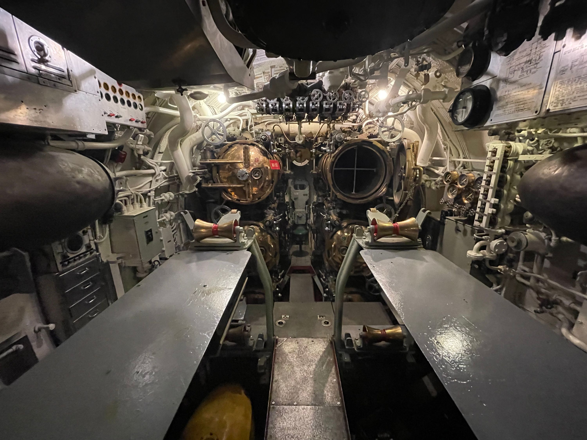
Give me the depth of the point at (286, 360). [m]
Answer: 1.77
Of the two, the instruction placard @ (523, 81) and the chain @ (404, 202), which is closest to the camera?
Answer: instruction placard
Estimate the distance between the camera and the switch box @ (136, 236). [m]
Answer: 1.93
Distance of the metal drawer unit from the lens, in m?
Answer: 1.66
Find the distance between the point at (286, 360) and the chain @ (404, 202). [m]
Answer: 1.63
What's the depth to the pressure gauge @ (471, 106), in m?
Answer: 1.42
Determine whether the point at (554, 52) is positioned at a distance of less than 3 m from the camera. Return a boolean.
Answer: True
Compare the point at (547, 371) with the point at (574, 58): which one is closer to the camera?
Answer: point at (547, 371)
